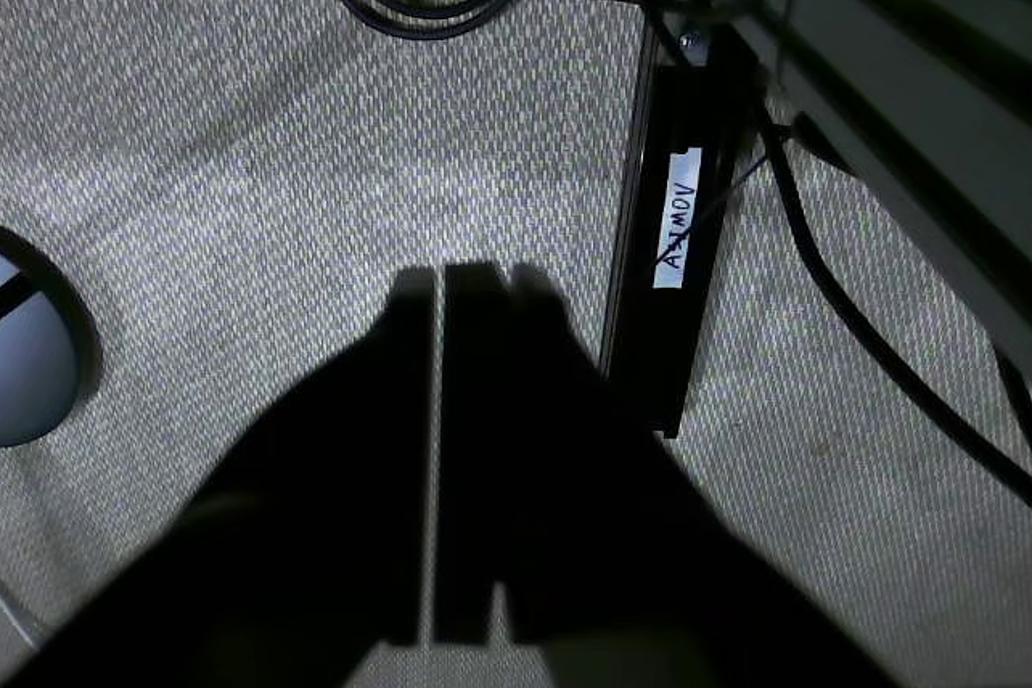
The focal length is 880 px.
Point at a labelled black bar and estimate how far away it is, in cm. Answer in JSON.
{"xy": [672, 256], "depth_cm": 90.7}
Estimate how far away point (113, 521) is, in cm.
129.8
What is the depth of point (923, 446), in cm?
103.9
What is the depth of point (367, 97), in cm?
91.0
